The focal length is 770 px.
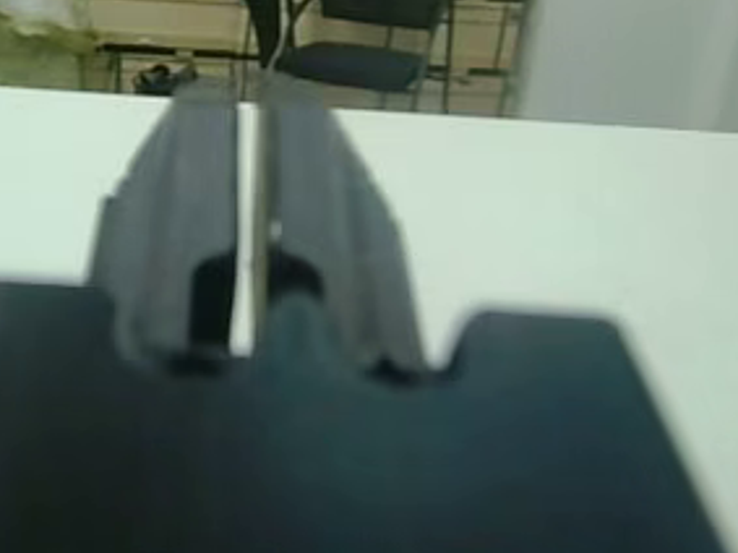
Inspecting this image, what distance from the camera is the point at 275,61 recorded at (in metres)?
2.099

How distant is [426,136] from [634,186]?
0.144 metres

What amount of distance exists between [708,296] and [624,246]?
5.5 cm

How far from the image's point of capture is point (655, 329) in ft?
1.196

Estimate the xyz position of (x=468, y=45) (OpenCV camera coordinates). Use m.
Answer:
(0.302, -0.694, 2.317)

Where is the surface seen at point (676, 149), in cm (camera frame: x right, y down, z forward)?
(22.1, -9.4, 59.3)

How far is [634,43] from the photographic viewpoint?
7.096 feet

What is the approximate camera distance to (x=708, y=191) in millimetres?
526

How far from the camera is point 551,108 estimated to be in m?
2.269

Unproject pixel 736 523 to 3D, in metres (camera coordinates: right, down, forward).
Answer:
(0.108, 0.072, 0.263)

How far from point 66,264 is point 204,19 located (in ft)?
6.478

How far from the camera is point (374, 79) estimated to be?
1.969 meters

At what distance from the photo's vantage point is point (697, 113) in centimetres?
221.4

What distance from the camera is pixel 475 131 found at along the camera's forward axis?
601 millimetres

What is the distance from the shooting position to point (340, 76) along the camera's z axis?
1963mm
